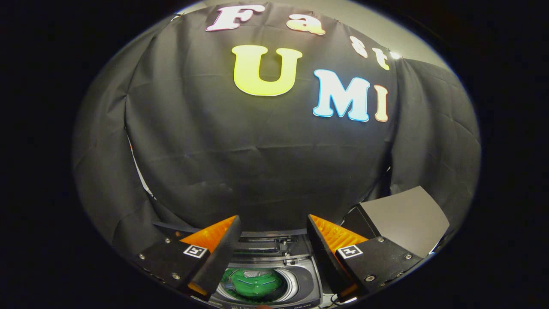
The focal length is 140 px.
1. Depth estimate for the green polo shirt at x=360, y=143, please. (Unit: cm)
No green polo shirt in view
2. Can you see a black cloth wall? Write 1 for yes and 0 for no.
1
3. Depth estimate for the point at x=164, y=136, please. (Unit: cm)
42.7 cm
